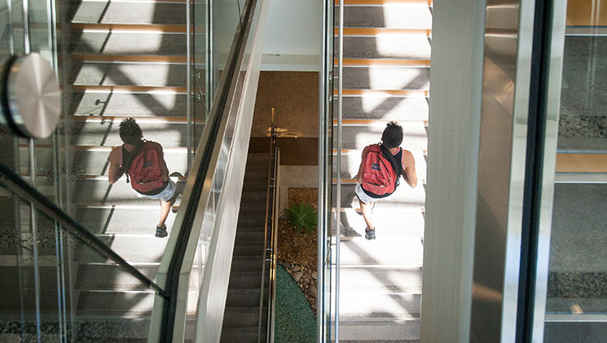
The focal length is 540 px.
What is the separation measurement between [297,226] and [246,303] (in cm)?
340

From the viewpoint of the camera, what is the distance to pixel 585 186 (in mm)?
489

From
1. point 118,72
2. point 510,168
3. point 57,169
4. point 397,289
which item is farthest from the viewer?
point 397,289

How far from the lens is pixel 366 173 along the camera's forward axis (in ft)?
14.6

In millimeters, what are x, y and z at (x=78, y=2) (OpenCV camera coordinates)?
(-963, -722, 2286)

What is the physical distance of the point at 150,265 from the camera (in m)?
2.13

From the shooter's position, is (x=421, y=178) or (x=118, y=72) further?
(x=421, y=178)

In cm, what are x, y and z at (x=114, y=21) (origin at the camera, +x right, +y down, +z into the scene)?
(-96, -76, 272)

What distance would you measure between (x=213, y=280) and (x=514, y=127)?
78.4 inches

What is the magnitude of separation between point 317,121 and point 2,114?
30.9 ft

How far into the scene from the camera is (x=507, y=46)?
0.53m

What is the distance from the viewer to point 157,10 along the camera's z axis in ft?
9.60

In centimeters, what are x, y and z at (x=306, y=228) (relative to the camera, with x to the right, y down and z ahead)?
(6, 106, 993)

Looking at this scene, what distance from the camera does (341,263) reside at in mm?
4733

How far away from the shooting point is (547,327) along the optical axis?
1.74 feet

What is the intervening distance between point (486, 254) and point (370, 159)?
3803 millimetres

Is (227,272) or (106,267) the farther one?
(227,272)

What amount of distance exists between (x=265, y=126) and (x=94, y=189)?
8428 millimetres

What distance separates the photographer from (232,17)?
350cm

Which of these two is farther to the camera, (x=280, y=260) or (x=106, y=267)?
(x=280, y=260)

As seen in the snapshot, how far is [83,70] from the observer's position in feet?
7.02

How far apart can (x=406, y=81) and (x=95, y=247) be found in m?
4.01

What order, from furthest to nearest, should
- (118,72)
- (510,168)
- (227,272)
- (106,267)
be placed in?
(227,272) → (118,72) → (106,267) → (510,168)
